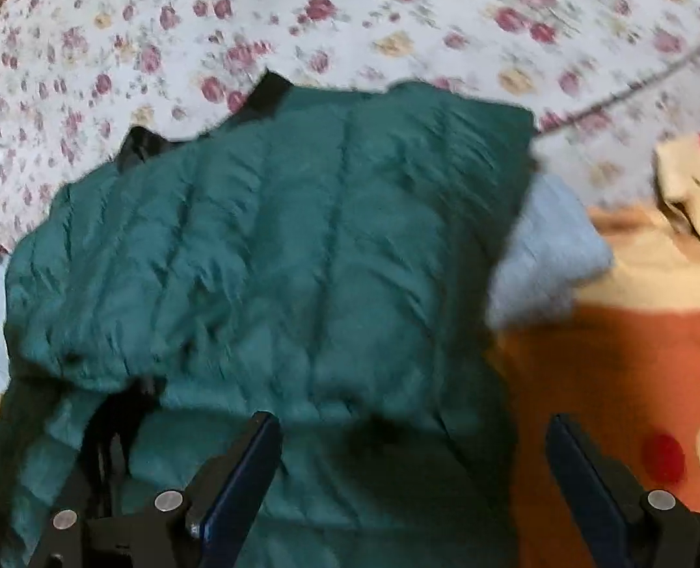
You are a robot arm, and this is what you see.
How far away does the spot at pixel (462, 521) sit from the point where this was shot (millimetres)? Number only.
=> 132
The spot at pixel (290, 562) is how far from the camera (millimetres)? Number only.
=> 134
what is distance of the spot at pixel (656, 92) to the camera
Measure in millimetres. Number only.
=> 219
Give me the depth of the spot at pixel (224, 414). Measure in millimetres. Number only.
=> 197
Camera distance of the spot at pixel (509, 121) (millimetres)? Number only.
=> 197
